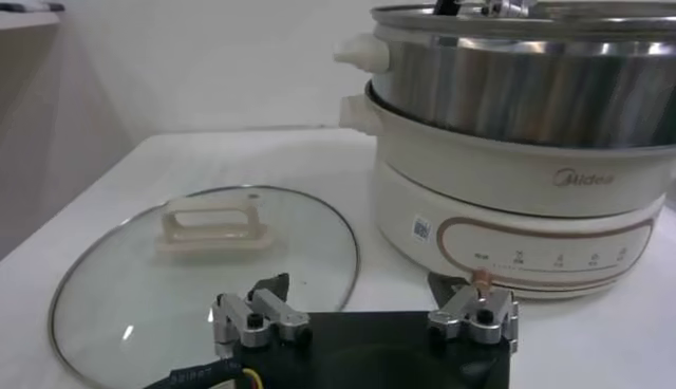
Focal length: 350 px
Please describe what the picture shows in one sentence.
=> A white Midea electric cooker with a stainless steel steamer section stands on a white table beside a glass lid with a cream handle, while the metal and black parts of a gripper are visible in the foreground.
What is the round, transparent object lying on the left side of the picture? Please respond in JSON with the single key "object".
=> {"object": "glass lid"}
What distance separates the steamer @ (527,91) from pixel (13,280)? Roughly is fine. Reply in plain English.
=> As the crow flies, the steamer @ (527,91) to pixel (13,280) is 48 centimetres.
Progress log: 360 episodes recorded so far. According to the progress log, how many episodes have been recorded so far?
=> 360 episodes
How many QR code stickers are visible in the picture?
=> One sticker
